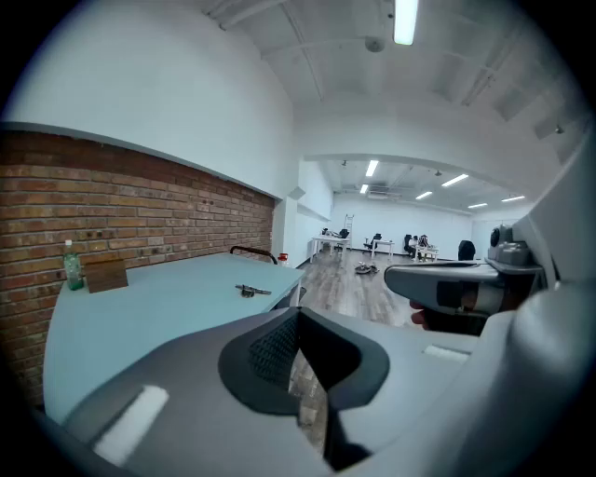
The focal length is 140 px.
Operator: Judging by depth only, is the spot at pixel x=253, y=142 nearer to the viewer than the spot at pixel x=367, y=184? Answer yes or no.
Robot: yes
Operator: Give the depth of the spot at pixel x=373, y=191 relative to the camera. A rough figure will do.
Robot: Its depth is about 5.6 metres.
Operator: Find the distance between the spot at pixel x=365, y=223 and the camera. A rough figure will do.
Robot: The spot at pixel x=365, y=223 sits about 5.9 metres away.
Operator: Estimate how far from the lens the spot at pixel x=401, y=239 is. A rough figure will do.
Robot: That's 5.6 metres.
Operator: What distance separates the spot at pixel x=177, y=188 from the camera? A rough figure will do.
Robot: The spot at pixel x=177, y=188 sits about 0.7 metres away.
Operator: What's the camera depth reading for the spot at pixel x=253, y=158? A rough figure will do.
Robot: That's 1.2 metres.
